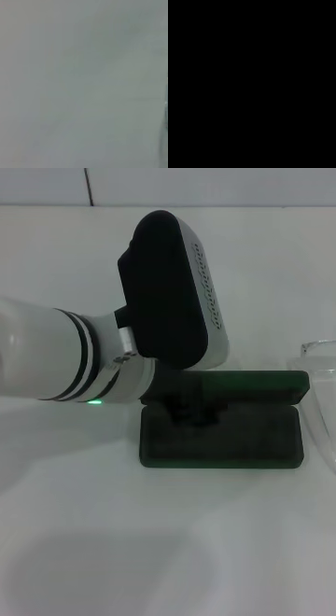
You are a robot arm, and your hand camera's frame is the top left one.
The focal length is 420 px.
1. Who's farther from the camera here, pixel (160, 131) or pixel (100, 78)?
Farther: pixel (100, 78)
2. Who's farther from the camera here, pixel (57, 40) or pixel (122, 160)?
Farther: pixel (57, 40)
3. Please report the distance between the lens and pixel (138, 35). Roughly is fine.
About 15 inches.
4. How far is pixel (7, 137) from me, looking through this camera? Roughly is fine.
14 inches.
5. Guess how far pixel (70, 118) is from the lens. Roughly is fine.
Approximately 14 inches.
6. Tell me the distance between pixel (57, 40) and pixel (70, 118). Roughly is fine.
Straight line: 4 inches.
